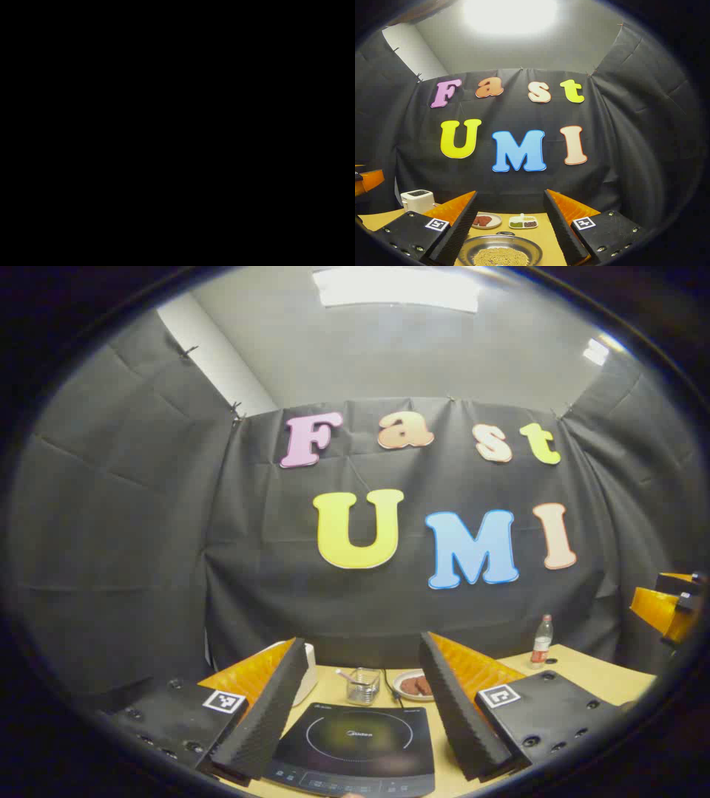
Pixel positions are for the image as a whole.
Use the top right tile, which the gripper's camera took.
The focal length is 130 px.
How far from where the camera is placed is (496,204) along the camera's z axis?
0.689 m

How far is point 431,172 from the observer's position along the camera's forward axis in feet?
2.199

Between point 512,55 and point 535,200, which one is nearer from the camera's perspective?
point 535,200

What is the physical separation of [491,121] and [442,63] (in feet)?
7.010

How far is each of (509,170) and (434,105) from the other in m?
0.871

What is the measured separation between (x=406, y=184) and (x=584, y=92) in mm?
1723

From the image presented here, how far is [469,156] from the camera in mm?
761

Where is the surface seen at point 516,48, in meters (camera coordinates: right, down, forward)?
(-0.177, -1.606, 1.665)

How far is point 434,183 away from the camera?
2.132 feet

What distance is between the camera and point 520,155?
0.804 meters

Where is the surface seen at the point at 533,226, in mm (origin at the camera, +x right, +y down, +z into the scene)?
(33, 551, 502)

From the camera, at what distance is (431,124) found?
77.5 cm

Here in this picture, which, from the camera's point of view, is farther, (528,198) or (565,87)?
(565,87)

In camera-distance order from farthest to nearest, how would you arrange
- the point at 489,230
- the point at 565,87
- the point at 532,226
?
the point at 565,87, the point at 532,226, the point at 489,230

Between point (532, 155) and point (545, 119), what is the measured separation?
0.302 meters

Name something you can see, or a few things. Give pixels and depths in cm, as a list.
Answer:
- tan table [549, 231]: 44.6 cm

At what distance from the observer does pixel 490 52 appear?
1694 mm

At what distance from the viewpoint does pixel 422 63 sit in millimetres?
1175
